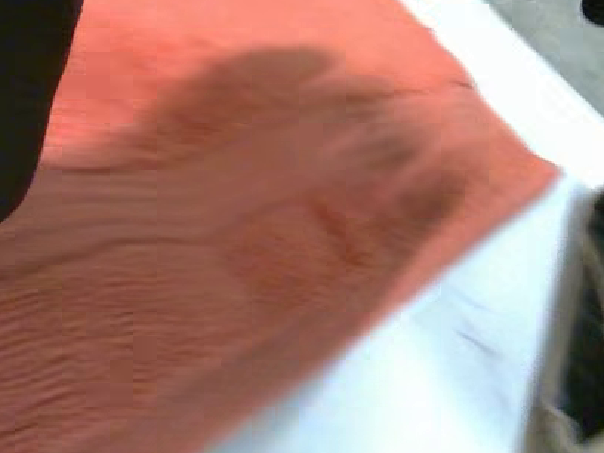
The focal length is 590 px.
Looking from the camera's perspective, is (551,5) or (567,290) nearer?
(567,290)

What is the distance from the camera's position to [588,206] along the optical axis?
29.6 cm

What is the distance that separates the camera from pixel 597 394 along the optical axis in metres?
0.178

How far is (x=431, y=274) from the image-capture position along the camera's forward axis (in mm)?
209

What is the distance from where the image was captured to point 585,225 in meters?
0.278

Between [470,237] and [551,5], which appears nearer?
[470,237]

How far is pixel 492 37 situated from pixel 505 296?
12.33 inches

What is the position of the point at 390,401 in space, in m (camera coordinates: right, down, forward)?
(0.025, 0.049, 0.167)

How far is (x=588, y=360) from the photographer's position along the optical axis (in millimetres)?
194

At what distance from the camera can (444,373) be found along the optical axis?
0.182 m

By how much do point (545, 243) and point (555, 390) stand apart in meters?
0.087

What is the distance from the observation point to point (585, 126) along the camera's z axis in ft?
1.529

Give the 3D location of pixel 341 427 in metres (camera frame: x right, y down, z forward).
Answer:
(0.010, 0.052, 0.155)

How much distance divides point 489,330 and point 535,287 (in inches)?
1.64

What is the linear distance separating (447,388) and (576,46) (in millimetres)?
423

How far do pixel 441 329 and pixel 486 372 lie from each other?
2.0 centimetres

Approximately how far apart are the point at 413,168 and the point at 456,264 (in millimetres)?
49

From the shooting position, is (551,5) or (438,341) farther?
(551,5)

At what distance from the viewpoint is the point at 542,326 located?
218mm

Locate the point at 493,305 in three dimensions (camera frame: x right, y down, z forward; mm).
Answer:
(71, 29, 213)

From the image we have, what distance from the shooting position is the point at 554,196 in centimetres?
28.8
